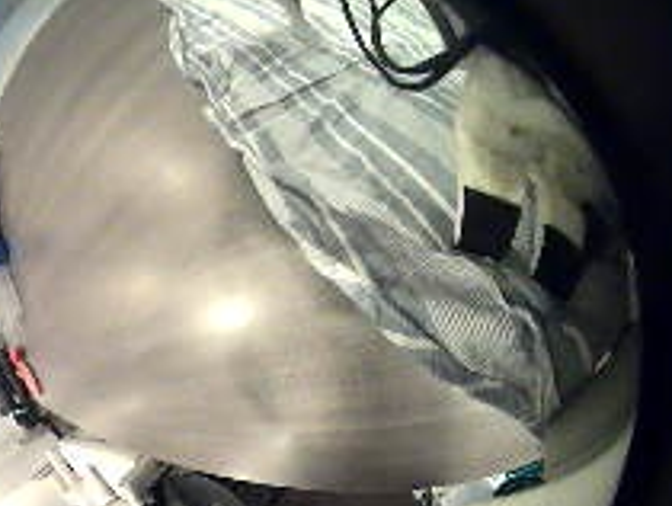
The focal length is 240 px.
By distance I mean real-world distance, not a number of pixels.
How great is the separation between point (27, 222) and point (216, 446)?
59.7 cm

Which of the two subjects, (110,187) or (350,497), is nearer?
(110,187)

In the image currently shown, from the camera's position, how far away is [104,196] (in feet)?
0.713

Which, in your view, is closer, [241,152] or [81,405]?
[241,152]

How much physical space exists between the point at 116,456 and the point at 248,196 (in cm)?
175.2

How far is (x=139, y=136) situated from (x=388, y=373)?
350 millimetres

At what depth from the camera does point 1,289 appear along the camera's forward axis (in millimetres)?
203

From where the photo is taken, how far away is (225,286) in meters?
0.210

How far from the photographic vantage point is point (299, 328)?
0.207 meters

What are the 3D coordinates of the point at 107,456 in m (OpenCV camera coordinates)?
(-1.326, 1.229, 0.622)

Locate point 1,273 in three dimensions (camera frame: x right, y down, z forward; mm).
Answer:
(-800, -59, 217)

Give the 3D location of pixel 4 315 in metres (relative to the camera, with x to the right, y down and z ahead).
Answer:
(-0.762, 0.058, 0.189)

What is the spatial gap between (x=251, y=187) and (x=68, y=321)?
0.415m

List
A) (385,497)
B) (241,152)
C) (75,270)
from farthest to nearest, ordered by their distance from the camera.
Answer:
(385,497) > (75,270) > (241,152)

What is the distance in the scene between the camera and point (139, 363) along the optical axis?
222 millimetres

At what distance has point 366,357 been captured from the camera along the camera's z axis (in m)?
0.204

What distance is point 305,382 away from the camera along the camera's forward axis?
208 mm

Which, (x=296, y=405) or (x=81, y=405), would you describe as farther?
(x=81, y=405)

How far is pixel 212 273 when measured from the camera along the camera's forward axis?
8.31 inches

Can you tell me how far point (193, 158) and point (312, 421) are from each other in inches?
11.31

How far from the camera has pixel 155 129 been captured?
0.210 metres

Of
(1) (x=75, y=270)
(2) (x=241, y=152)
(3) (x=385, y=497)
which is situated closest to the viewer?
(2) (x=241, y=152)

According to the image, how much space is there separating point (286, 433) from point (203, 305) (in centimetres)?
17.1
